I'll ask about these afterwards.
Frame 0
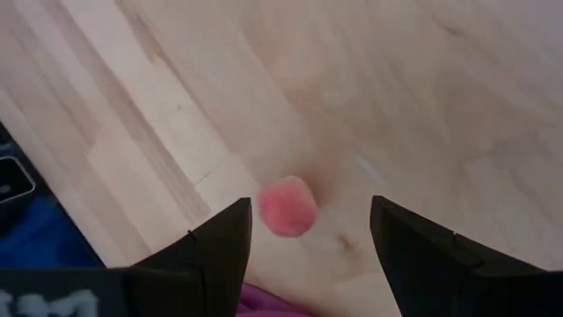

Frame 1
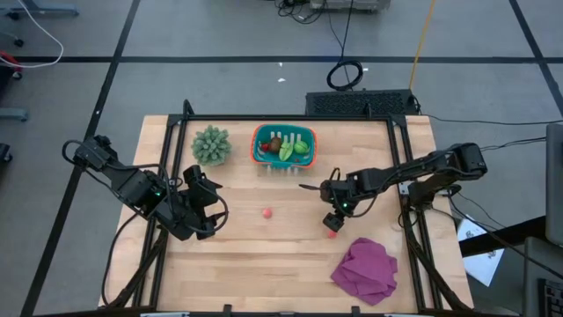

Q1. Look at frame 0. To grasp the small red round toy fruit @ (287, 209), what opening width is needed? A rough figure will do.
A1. Approximately 3 centimeters

